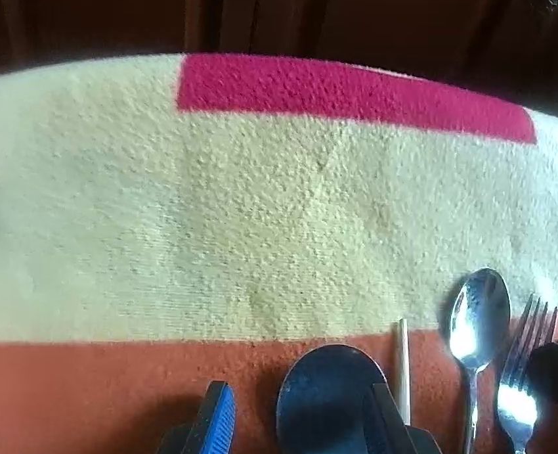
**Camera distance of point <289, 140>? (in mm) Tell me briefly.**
Depth: 149 millimeters.

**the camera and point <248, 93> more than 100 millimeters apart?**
Yes

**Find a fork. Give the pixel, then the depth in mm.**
<518, 404>, 134 millimeters

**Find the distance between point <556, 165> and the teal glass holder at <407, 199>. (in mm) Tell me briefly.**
I can't find the teal glass holder in this picture.

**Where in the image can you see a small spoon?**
<476, 317>

